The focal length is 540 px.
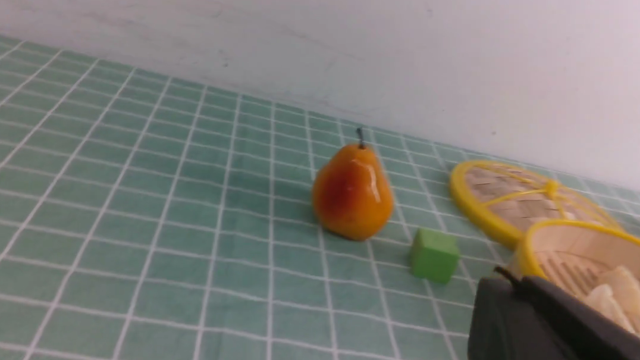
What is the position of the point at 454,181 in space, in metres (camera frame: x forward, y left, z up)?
(0.680, -0.168, -0.002)

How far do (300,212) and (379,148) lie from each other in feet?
0.793

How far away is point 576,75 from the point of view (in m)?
0.794

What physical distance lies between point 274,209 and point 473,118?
41.7 cm

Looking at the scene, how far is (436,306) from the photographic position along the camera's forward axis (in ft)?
1.543

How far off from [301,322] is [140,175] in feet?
0.737

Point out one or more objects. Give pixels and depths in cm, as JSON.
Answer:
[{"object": "steamer", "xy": [526, 253], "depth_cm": 46.5}]

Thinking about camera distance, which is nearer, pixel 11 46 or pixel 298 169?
pixel 298 169

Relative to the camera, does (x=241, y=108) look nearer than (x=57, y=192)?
No

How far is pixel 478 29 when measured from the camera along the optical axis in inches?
29.69

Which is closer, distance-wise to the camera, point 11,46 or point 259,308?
point 259,308

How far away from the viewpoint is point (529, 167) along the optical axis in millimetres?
848

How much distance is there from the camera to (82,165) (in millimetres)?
502

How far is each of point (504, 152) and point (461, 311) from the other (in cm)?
43.8

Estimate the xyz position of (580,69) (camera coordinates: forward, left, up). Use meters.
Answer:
(0.790, -0.375, 0.159)

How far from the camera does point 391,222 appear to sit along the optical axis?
1.889 ft

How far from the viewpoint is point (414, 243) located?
517 mm

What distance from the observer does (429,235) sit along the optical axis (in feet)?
1.659
